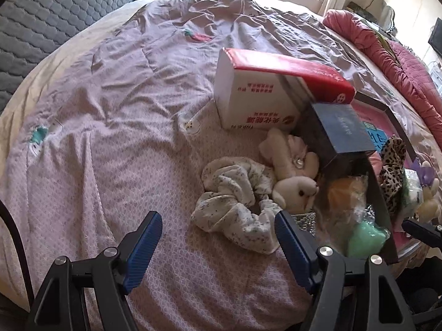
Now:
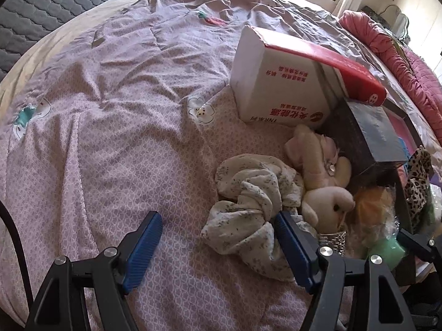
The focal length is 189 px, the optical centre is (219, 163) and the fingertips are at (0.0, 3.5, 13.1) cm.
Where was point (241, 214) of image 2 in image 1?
[217, 198]
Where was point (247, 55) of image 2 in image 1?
[223, 74]
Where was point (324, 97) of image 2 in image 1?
[292, 103]
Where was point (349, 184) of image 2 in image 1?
[317, 174]
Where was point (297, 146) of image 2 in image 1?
[268, 146]
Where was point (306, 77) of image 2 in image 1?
[272, 88]
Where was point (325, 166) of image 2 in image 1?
[292, 160]
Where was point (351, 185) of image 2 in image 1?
[320, 175]
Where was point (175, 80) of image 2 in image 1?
[167, 99]
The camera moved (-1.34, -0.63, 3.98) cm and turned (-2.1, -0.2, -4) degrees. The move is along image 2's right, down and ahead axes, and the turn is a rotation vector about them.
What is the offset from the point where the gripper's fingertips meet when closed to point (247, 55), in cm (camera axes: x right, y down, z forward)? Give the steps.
Same point in image 1: (223, 74)
Lens distortion: too large to triangulate
Depth: about 15.5 cm
Right of the camera: about 2.6 cm
Down from the camera: about -10.2 cm
Offset = (right, down, depth) - fingertips = (2.6, -10.2, 15.5) - (0.0, 3.5, 13.1) = (2.6, -13.7, 2.4) cm
Between the fingers? no
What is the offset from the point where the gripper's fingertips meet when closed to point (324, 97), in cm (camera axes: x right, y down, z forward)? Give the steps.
Same point in image 1: (292, 103)
Lens distortion: too large to triangulate
Depth: about 15.5 cm
Right of the camera: about 10.1 cm
Down from the camera: about -6.4 cm
Offset = (right, down, depth) - fingertips = (10.1, -6.4, 15.5) - (0.0, 3.5, 13.1) = (10.1, -9.9, 2.4) cm
Between the fingers? no
